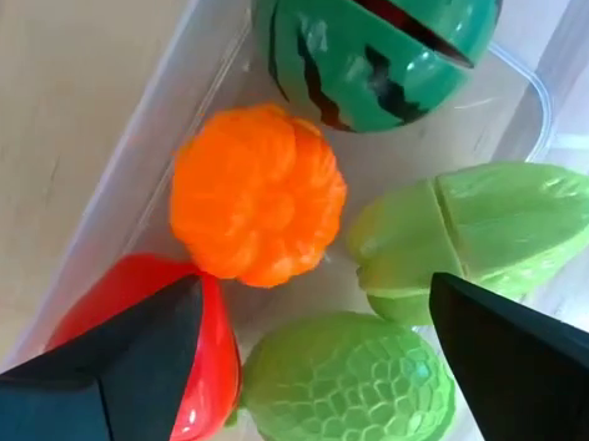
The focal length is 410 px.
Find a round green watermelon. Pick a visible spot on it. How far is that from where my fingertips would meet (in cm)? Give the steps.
Where the fingertips would meet: at (320, 292), depth ≈ 10.9 cm
Round green watermelon: at (372, 56), depth ≈ 9.3 cm
Ahead = object depth − fingertip depth = 9.3 − 10.9 = -1.6 cm
Right of the fingertips ≈ 1.0 cm
Down from the fingertips ≈ -5.7 cm
Straight-line distance = √(ahead² + right² + down²) = √((-1.6)² + 1.0² + (-5.7)²) = 6.0 cm
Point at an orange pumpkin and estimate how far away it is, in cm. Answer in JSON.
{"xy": [258, 187], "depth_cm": 10.4}
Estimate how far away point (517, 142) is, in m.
0.15
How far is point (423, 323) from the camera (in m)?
0.13
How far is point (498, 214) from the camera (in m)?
0.12
